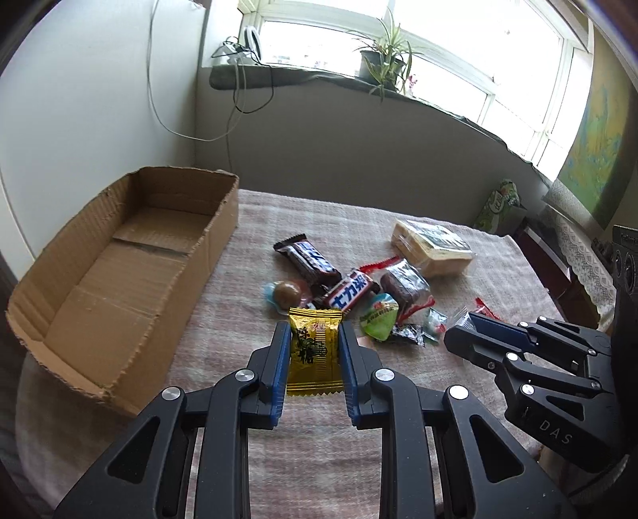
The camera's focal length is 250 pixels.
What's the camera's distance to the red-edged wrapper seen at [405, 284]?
23.4 cm
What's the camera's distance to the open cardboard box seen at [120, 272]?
20.3 cm
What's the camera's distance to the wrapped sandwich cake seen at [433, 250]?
27.6 cm
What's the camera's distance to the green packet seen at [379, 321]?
21.2 cm
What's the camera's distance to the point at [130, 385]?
9.7 cm
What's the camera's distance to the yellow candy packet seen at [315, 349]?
11.7 cm
